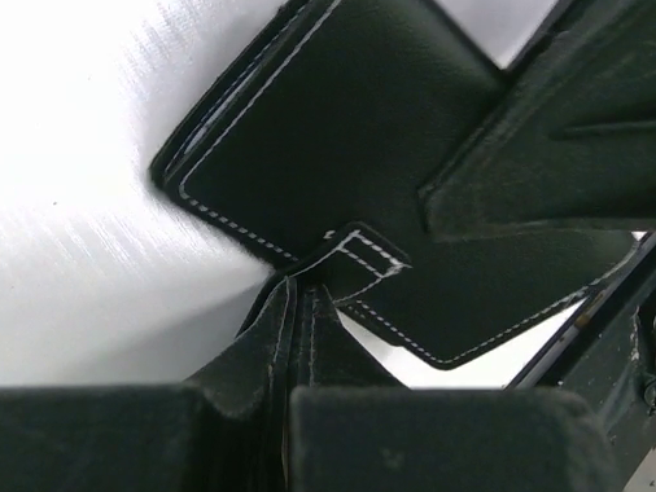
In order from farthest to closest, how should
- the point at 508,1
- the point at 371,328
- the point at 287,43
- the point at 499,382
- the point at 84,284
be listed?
1. the point at 499,382
2. the point at 508,1
3. the point at 371,328
4. the point at 84,284
5. the point at 287,43

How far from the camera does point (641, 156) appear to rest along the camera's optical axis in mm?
105

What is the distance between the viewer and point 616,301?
0.918ft

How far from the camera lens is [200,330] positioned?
14.1cm

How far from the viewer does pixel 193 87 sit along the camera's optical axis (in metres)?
0.126

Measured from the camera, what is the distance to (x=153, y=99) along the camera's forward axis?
121 millimetres

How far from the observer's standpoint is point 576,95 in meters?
0.102

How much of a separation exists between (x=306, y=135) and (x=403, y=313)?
0.061 meters

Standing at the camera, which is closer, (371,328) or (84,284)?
(84,284)

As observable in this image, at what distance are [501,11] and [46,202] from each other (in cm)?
16.0

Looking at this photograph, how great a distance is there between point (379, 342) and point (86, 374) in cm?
9.4

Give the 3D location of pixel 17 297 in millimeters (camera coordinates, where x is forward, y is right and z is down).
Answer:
(115, -71, 12)

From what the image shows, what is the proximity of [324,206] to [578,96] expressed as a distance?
0.198 feet

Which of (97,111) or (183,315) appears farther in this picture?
(183,315)

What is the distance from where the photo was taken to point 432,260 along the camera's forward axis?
5.35 inches

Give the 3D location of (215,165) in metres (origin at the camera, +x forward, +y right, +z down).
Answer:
(0.118, -0.026, -0.019)

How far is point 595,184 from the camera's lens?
0.364 ft

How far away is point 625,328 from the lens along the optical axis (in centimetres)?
28.3

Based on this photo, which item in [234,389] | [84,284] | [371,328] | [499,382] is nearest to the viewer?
[234,389]

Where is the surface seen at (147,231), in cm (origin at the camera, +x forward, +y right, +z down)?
(12.7, -4.5, -0.4)

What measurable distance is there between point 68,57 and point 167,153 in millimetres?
29

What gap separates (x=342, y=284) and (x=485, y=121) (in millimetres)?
56

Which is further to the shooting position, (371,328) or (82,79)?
(371,328)
